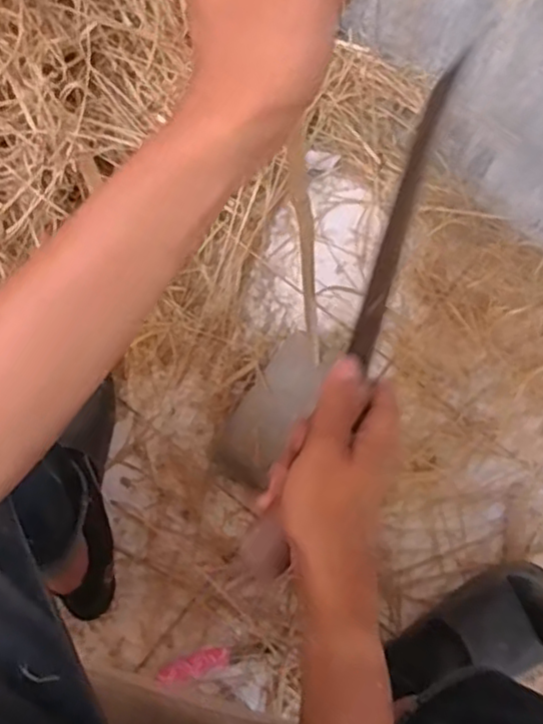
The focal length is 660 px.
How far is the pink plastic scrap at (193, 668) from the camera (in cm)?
82.3
